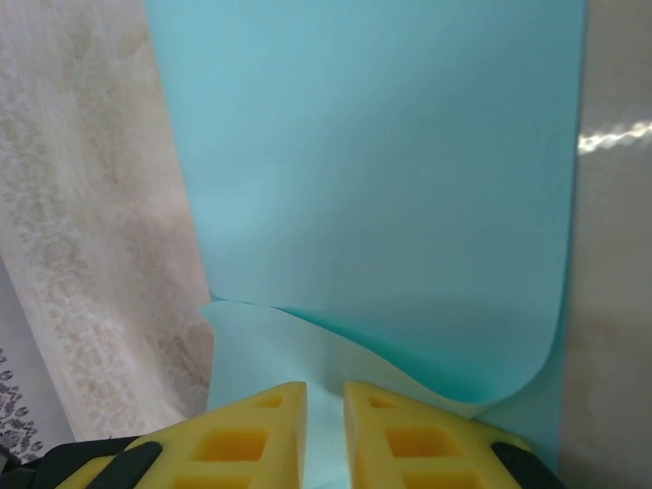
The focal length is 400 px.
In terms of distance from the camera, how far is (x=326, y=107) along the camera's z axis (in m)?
0.072

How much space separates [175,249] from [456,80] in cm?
10.7

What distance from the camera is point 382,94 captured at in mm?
64

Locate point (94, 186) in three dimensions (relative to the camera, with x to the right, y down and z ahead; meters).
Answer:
(-0.100, -0.027, 0.172)

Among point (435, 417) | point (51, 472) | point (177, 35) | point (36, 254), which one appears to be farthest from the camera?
point (36, 254)

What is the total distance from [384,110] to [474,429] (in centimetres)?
5.5

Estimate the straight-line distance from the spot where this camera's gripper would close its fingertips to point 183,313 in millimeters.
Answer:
76

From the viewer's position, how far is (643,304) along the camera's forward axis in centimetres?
4.8

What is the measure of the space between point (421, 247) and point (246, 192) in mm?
48

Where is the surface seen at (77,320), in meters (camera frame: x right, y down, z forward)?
(-0.179, 0.051, 0.285)

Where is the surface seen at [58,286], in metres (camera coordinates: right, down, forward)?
(-0.201, 0.028, 0.297)

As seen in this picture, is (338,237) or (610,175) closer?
(610,175)

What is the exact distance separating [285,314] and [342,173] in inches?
1.58

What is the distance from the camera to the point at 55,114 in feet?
0.585

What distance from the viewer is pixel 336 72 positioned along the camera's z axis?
69 mm

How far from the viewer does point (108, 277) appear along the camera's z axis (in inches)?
7.81

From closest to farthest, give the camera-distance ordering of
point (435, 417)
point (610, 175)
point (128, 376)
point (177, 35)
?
point (610, 175) < point (435, 417) < point (177, 35) < point (128, 376)

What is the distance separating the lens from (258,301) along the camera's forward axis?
0.106 metres

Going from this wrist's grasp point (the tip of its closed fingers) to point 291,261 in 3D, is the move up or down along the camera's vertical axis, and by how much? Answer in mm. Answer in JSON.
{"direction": "up", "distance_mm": 32}

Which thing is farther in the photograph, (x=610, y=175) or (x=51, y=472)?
(x=51, y=472)

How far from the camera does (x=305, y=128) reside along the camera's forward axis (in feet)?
0.255

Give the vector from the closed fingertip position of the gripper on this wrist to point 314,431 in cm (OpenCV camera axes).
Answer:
(-0.4, 1.2, 1.1)

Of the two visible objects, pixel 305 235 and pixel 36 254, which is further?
pixel 36 254

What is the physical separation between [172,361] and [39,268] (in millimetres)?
235

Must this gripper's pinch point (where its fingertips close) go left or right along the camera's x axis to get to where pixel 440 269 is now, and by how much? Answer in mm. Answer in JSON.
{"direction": "right", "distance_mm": 18}

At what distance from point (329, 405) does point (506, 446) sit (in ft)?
0.148

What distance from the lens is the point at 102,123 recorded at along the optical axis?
0.145 m
